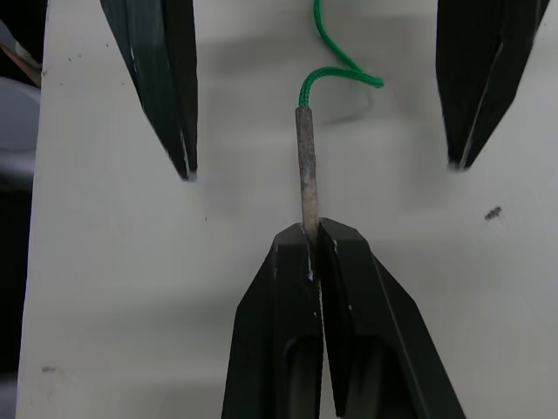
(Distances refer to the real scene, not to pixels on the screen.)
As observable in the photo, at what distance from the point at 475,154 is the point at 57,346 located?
0.133 metres

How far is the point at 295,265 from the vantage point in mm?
71

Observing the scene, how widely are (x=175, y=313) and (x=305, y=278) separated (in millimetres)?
56

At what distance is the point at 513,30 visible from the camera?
72 millimetres

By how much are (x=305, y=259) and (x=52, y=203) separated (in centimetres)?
9.6

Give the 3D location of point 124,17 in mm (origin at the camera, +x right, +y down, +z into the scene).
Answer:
(-31, -38, 67)

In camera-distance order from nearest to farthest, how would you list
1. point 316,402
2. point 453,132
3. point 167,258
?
point 316,402, point 453,132, point 167,258

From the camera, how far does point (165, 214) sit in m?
0.114

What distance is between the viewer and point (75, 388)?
0.332ft

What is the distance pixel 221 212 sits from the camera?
11.3 centimetres

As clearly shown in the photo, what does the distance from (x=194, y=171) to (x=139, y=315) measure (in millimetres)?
54

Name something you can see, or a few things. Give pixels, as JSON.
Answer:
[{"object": "lace", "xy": [305, 165]}]

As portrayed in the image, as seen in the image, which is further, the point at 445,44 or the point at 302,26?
the point at 302,26

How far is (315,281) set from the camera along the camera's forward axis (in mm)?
68

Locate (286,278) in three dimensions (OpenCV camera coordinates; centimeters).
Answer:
(0.1, 1.4, 6.7)

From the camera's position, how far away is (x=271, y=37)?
13.3cm

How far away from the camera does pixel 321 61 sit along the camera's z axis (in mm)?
129
